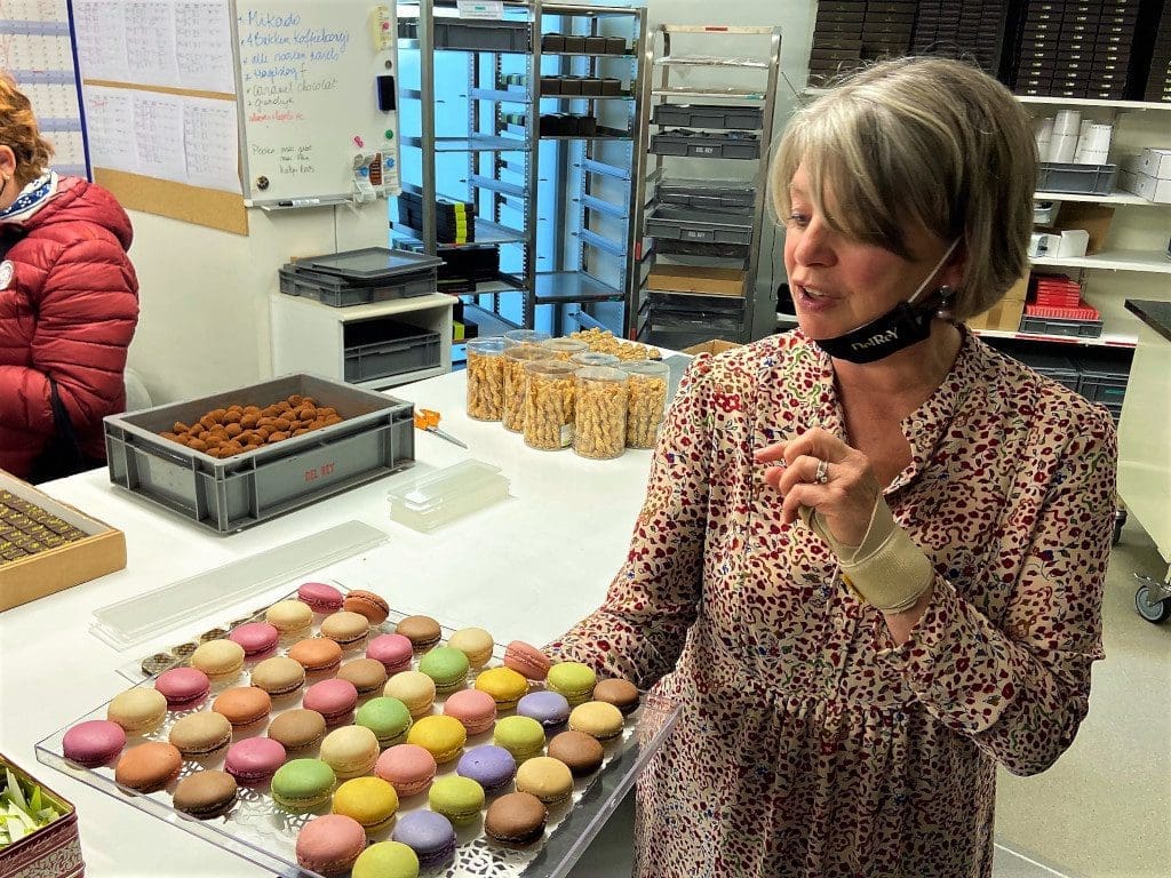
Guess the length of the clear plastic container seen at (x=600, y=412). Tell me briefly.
0.5 feet.

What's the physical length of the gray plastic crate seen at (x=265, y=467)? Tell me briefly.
Looks like 1.5 feet.

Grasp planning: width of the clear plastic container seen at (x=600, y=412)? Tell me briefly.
Around 0.3 feet, I'd say.

